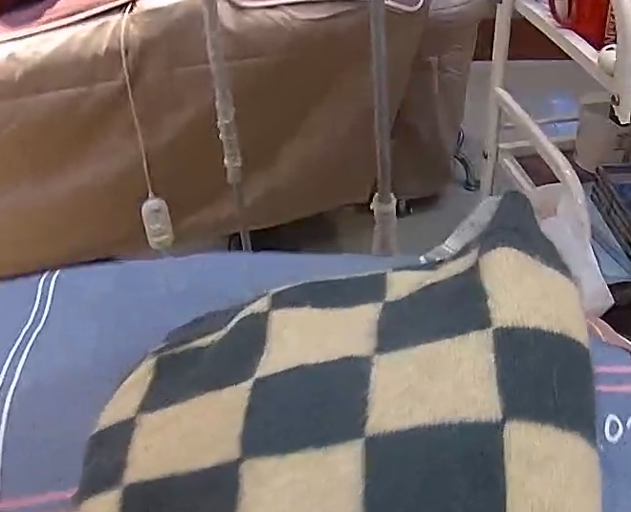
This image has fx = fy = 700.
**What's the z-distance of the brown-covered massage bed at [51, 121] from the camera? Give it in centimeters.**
Around 98.8 cm

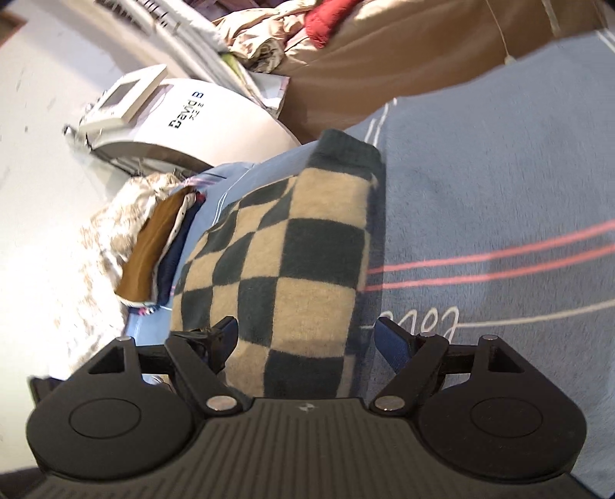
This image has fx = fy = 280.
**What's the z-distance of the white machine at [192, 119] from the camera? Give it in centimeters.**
Around 73.3 cm

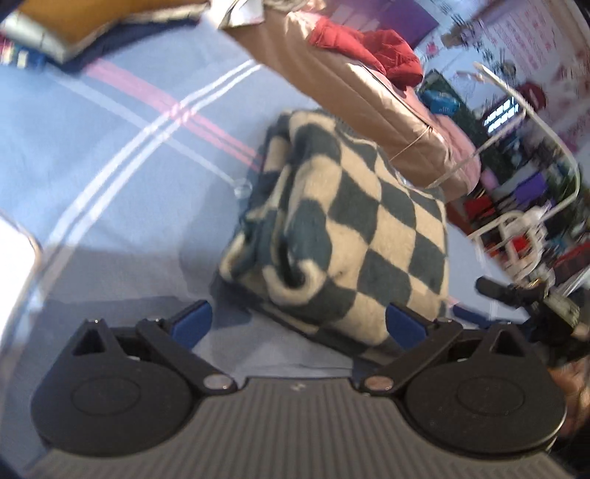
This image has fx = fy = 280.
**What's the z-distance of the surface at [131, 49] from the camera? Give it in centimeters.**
Around 23.2 cm

